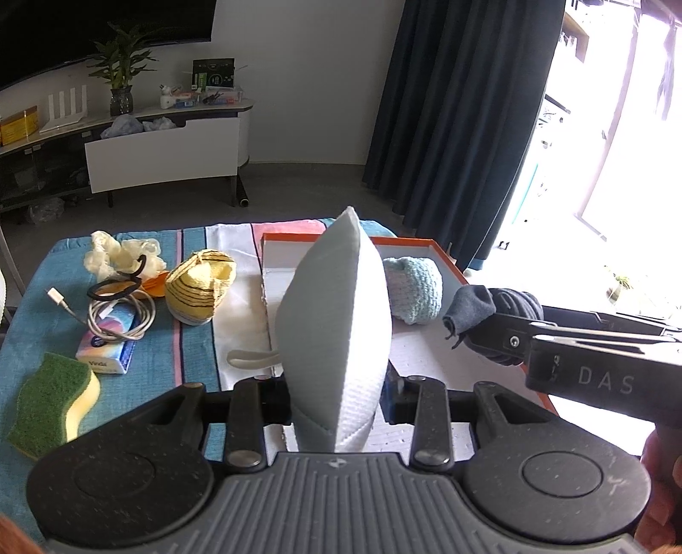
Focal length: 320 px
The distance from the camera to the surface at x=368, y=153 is 1.74 m.
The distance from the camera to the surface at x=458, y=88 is 0.94 m.
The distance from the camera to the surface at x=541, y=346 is 0.09 m.
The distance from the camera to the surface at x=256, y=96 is 1.31 m.
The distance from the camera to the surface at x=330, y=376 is 0.09 m.
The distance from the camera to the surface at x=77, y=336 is 0.25 m.
